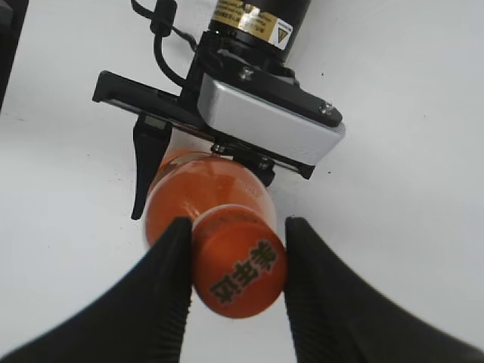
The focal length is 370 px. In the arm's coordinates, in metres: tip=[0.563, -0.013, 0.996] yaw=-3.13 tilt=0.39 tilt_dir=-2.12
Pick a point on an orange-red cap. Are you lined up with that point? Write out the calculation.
Orange-red cap: pixel (241, 272)
Where the gripper would land: (239, 245)
Gap right in the picture ≈ -0.004 m
Gap up in the picture ≈ -0.002 m
Picture right, in the arm's axes = (cos(yaw), sin(yaw)) = (cos(-3.13), sin(-3.13)) = (-1.000, -0.012)
Picture up, in the arm's axes = (-sin(yaw), cos(yaw)) = (0.012, -1.000)
Move = gap right * picture right + gap up * picture up = -0.004 * (-1.000, -0.012) + (-0.002) * (0.012, -1.000) = (0.004, 0.002) m
Goal = tip + move = (0.563, -0.013) + (0.004, 0.002) = (0.567, -0.011) m
Distance to move = sqrt(0.004^2 + 0.002^2) = 0.004 m
Lined up (within 0.02 m)? 0.004 < 0.02, so yes
